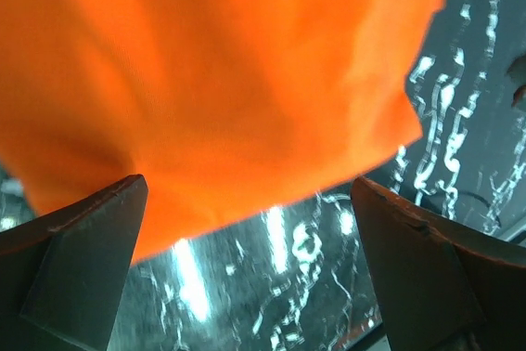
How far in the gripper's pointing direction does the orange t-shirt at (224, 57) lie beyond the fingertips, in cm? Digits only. 4.3
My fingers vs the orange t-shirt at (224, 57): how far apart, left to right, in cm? left by 1.0
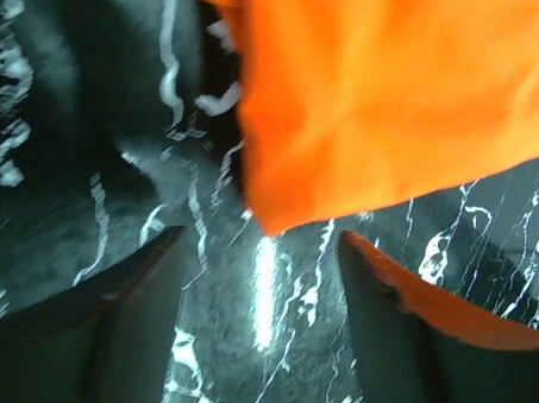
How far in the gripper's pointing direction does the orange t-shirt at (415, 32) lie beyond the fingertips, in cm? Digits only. 4.9
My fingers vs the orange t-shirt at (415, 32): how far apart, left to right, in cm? right by 4.8
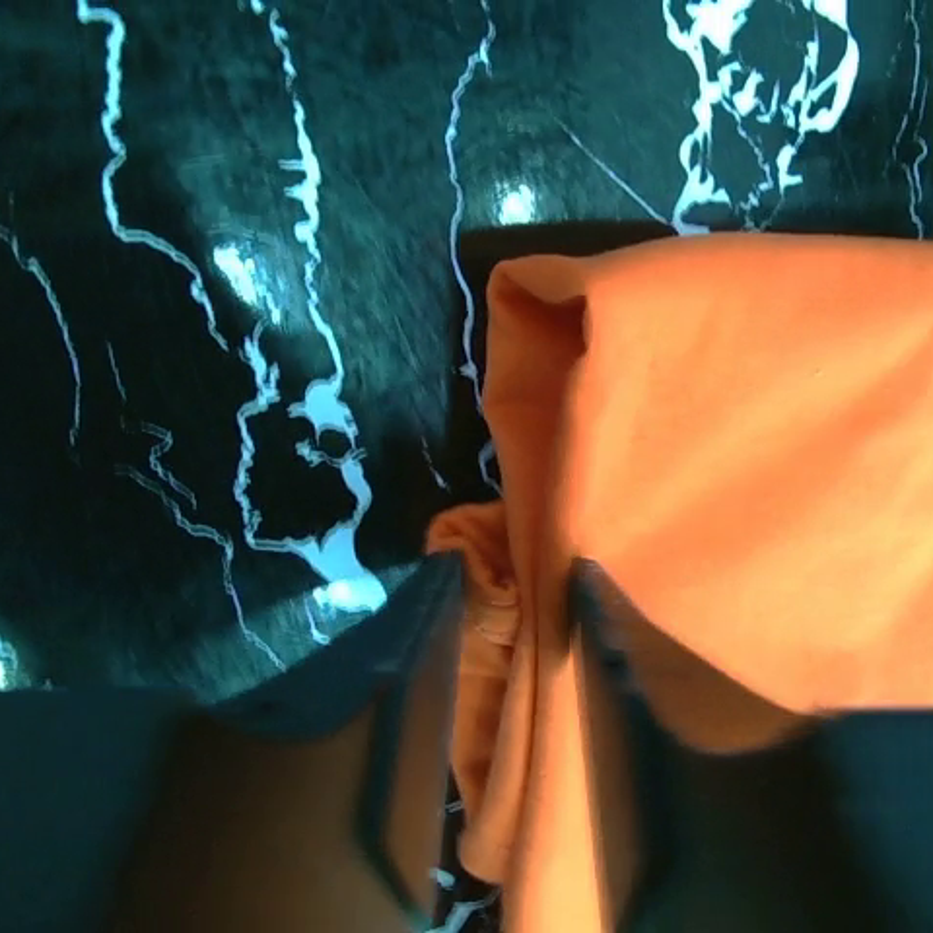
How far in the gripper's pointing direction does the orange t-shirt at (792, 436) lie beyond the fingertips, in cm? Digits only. 4.0
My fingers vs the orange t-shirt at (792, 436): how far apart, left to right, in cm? right by 6.4
